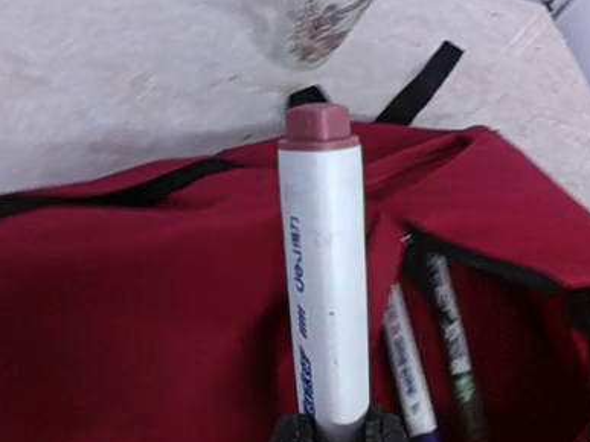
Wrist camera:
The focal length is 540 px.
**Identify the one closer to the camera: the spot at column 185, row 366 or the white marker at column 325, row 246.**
white marker at column 325, row 246

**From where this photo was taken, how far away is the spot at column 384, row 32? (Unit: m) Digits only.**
0.519

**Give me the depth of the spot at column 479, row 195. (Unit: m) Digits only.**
0.252

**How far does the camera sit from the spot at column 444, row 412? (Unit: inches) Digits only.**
10.6

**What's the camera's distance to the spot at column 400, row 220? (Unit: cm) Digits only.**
24.0

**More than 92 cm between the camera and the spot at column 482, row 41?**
Nope.

